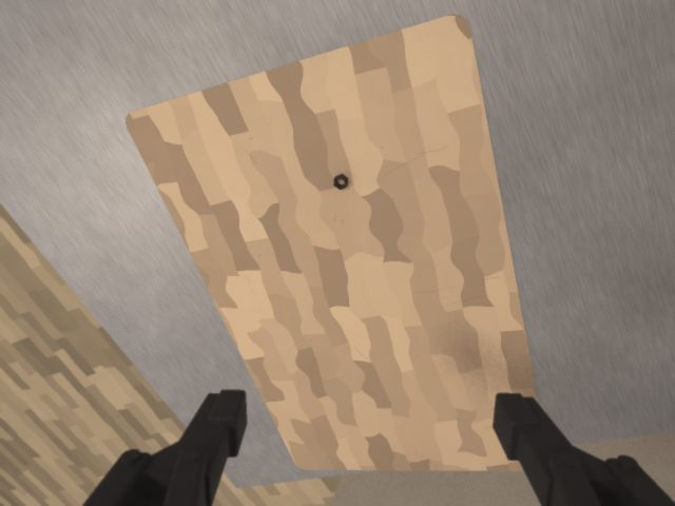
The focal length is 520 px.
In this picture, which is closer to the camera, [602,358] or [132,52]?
[132,52]

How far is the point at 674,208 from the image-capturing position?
336 mm

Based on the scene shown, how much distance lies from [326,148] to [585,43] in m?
0.173

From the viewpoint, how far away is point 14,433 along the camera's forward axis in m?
2.176

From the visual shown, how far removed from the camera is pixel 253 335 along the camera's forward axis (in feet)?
1.590

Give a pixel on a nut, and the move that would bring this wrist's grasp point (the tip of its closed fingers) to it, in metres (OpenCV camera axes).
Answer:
[339,185], offset (-0.009, -0.099, 0.215)

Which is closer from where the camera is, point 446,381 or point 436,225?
point 436,225

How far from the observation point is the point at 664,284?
0.364 m

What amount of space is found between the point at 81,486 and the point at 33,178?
2.283 m

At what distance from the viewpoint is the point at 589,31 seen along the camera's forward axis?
0.296 m

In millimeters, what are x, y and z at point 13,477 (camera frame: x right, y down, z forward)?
(-1480, 1023, 2379)

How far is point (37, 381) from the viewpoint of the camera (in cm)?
193.6

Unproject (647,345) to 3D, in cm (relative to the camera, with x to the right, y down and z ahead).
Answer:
(23.3, 6.9, 39.2)

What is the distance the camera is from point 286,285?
1.457 ft

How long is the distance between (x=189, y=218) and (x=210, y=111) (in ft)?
0.319

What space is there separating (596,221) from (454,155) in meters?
0.106

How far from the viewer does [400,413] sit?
492 mm

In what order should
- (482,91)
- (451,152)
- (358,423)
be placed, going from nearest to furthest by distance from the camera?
(482,91), (451,152), (358,423)
